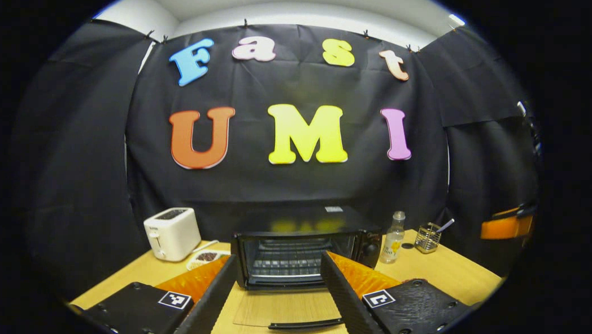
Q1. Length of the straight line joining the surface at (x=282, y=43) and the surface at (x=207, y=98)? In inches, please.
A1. ~20.9 inches

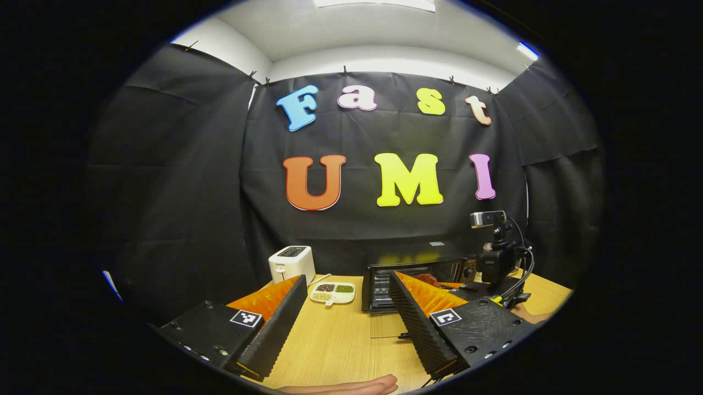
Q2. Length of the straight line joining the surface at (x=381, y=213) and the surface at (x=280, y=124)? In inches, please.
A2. ~30.1 inches

